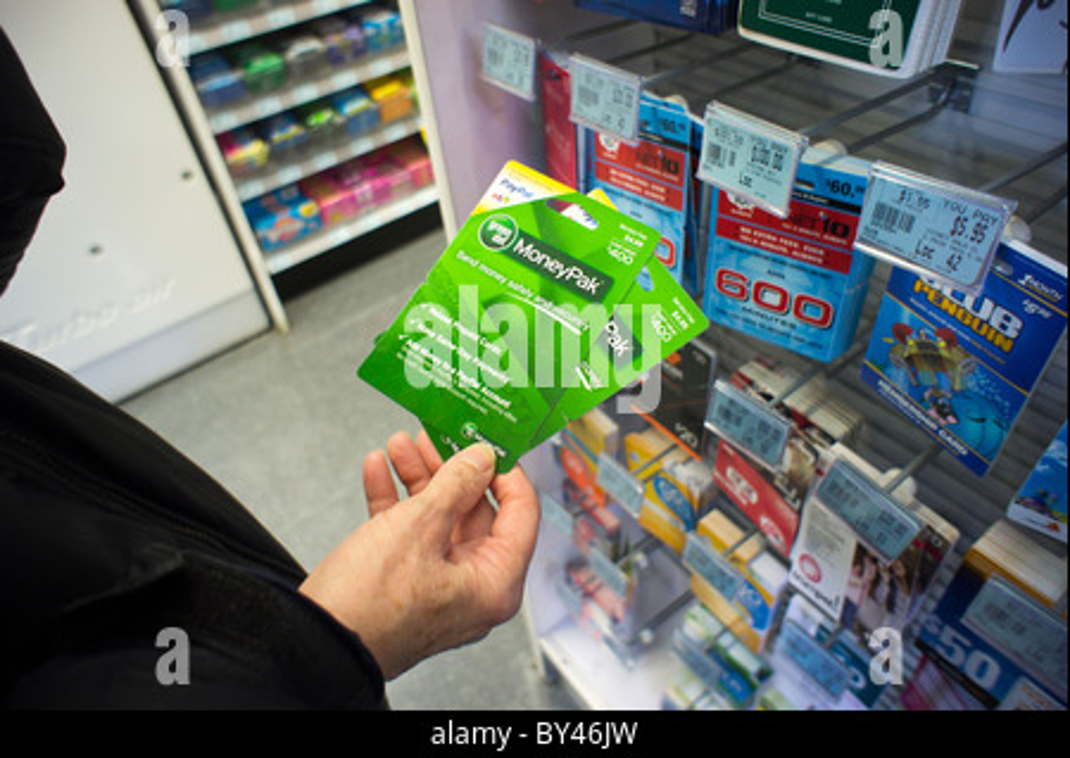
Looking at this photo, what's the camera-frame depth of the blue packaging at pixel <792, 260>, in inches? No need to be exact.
20 inches
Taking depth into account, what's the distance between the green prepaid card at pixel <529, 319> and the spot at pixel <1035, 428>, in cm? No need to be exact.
33 centimetres
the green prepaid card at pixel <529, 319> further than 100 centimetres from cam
No
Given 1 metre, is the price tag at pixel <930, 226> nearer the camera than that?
Yes
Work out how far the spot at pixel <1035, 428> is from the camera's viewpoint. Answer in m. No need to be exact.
0.56 metres
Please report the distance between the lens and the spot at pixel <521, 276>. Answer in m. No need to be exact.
0.49 metres
